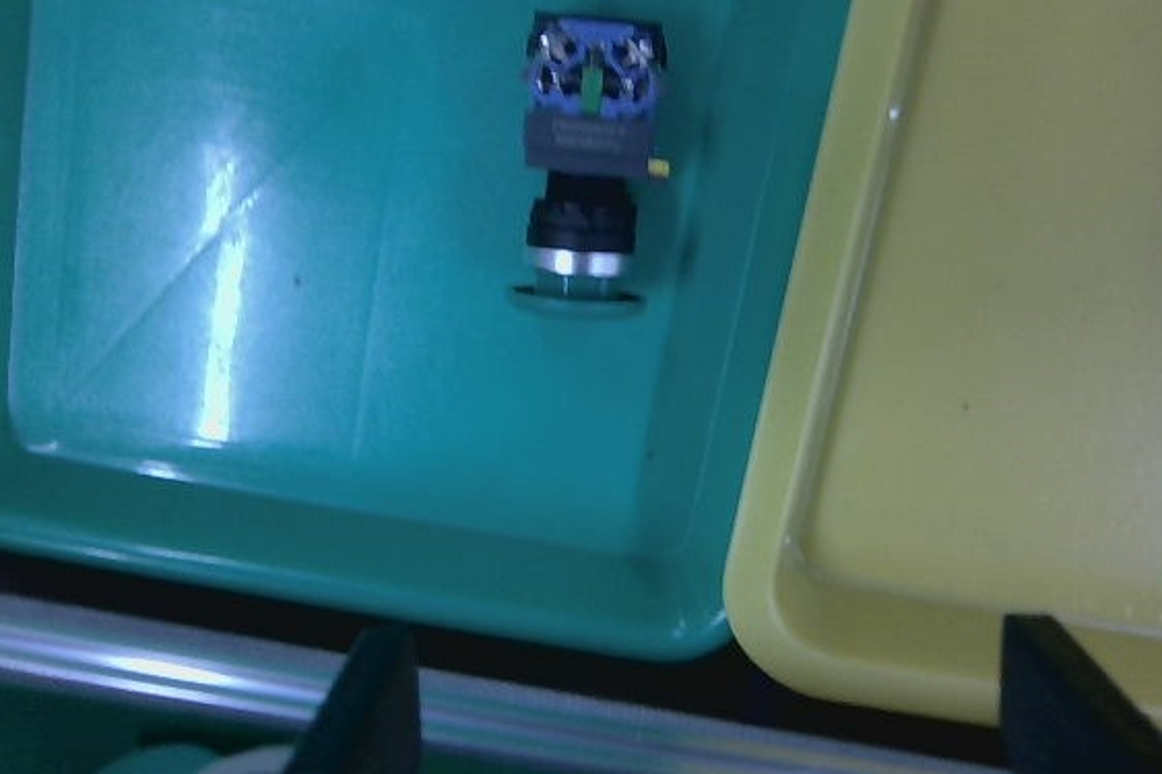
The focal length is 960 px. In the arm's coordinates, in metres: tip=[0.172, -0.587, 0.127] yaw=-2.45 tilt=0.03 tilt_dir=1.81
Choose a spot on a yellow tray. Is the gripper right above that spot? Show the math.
Yellow tray: pixel (1024, 413)
Spot straight below the gripper: (677, 429)
Gap right in the picture ≈ 0.103 m
Gap up in the picture ≈ 0.002 m
Picture right, in the arm's axes = (cos(yaw), sin(yaw)) = (cos(-2.45), sin(-2.45)) = (-0.770, -0.638)
Picture up, in the arm's axes = (-sin(yaw), cos(yaw)) = (0.638, -0.770)
Move = gap right × picture right + gap up × picture up = 0.103 × (-0.770, -0.638) + 0.002 × (0.638, -0.770) = (-0.078, -0.067) m
Goal = tip + move = (0.172, -0.587) + (-0.078, -0.067) = (0.094, -0.654) m
Length of the move = √((-0.078)² + (-0.067)²) = 0.103 m
Lined up (within 0.02 m)? 0.103 ≥ 0.02, so no
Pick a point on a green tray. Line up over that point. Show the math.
Green tray: pixel (285, 389)
Spot straight below the gripper: (677, 429)
Gap right in the picture ≈ -0.116 m
Gap up in the picture ≈ 0.015 m
Picture right, in the arm's axes = (cos(yaw), sin(yaw)) = (cos(-2.45), sin(-2.45)) = (-0.770, -0.638)
Picture up, in the arm's axes = (-sin(yaw), cos(yaw)) = (0.638, -0.770)
Move = gap right × picture right + gap up × picture up = -0.116 × (-0.770, -0.638) + 0.015 × (0.638, -0.770) = (0.099, 0.062) m
Goal = tip + move = (0.172, -0.587) + (0.099, 0.062) = (0.271, -0.525) m
Length of the move = √(0.099² + 0.062²) = 0.117 m
Lined up before moving (within 0.02 m)? 0.117 ≥ 0.02, so no
